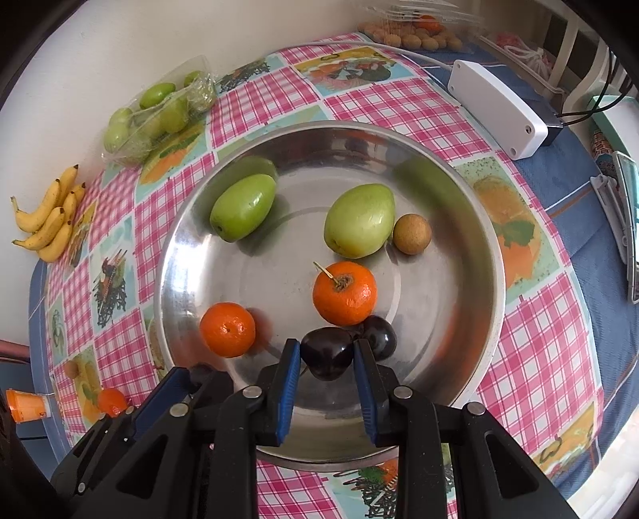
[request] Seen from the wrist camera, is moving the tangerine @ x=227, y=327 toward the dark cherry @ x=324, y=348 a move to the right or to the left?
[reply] Right.
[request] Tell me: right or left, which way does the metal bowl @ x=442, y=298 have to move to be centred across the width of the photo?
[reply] Left.
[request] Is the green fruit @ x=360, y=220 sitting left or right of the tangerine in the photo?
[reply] Right.
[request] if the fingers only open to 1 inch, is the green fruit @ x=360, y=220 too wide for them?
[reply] Yes.
